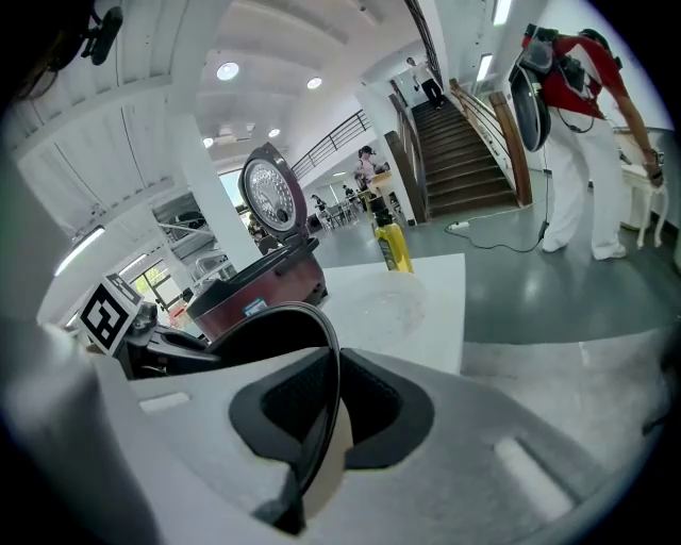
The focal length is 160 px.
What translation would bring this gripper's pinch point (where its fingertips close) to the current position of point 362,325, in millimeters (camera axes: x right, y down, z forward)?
(58, 62, 204)

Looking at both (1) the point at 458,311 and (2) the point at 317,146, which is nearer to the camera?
(1) the point at 458,311

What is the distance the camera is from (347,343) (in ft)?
0.925

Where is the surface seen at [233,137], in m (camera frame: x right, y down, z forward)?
(-3.578, -4.528, 4.069)

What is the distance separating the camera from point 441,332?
21.4 centimetres

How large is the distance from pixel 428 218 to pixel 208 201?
2.562m

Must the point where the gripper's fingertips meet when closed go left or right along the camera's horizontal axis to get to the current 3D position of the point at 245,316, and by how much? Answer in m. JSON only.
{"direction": "left", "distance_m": 0.166}

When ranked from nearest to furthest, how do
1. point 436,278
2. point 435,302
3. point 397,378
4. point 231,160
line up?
point 397,378
point 435,302
point 436,278
point 231,160

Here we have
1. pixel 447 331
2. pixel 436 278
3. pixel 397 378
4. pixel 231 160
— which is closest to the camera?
pixel 397 378

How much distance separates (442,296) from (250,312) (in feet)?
1.209

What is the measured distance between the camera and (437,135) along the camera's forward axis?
7.793ft

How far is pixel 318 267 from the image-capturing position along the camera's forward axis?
0.431m

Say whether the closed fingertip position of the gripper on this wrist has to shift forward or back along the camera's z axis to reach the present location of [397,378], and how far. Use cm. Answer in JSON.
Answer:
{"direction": "back", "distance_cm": 4.3}

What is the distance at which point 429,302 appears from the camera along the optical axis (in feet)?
0.912

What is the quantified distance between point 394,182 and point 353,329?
2.247 meters

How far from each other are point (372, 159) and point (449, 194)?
4.940 ft

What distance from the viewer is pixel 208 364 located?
0.147 m

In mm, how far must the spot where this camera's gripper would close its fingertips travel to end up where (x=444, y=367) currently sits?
176

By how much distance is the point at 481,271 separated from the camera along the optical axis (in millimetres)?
867

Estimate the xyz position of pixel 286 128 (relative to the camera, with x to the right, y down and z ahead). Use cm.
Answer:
(-207.7, -582.9, 526.8)

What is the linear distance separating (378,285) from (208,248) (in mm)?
2572

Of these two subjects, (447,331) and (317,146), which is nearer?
(447,331)

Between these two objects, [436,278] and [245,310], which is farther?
[436,278]

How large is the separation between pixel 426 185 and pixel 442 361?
9.160 feet

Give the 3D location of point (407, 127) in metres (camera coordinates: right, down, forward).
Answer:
(1.408, -2.828, 2.448)

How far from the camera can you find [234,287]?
263mm

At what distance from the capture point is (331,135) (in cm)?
498.2
